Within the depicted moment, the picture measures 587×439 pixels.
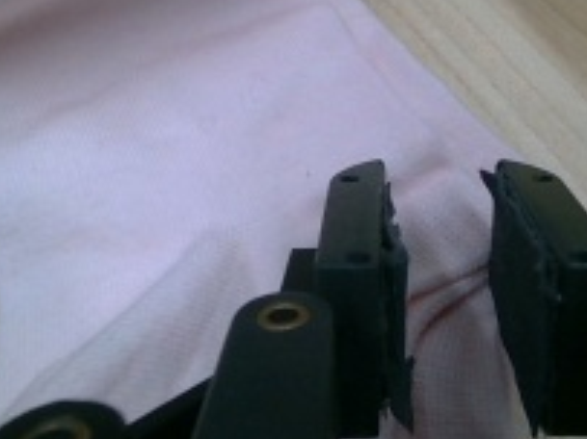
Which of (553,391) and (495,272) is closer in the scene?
(553,391)

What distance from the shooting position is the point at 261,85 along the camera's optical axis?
4.63 inches

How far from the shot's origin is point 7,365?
114mm

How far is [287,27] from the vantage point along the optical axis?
0.12m

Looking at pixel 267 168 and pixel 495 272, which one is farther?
pixel 267 168

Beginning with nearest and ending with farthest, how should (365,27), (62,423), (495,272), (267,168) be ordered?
(62,423), (495,272), (267,168), (365,27)

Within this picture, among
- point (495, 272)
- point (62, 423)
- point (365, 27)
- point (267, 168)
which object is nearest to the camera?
point (62, 423)

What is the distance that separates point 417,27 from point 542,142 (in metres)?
0.04

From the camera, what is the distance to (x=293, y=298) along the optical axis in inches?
2.59

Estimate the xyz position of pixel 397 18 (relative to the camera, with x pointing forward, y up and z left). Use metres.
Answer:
(0.138, 0.046, -0.024)

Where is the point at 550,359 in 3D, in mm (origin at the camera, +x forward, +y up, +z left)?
(65, -15, -27)

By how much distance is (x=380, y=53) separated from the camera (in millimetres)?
128

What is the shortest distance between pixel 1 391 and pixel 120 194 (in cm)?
3.8

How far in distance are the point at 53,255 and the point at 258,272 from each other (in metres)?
0.03

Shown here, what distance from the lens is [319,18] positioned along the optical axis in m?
0.12

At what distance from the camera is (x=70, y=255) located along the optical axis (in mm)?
109

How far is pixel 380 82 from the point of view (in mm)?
117

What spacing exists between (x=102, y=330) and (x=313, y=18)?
70 mm

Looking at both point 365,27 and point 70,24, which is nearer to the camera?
point 70,24

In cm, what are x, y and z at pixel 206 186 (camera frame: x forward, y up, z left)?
(10.9, 0.6, 1.4)

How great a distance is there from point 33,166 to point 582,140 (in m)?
0.10

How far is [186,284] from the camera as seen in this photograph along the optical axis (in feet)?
0.33

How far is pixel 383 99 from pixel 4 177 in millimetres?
70
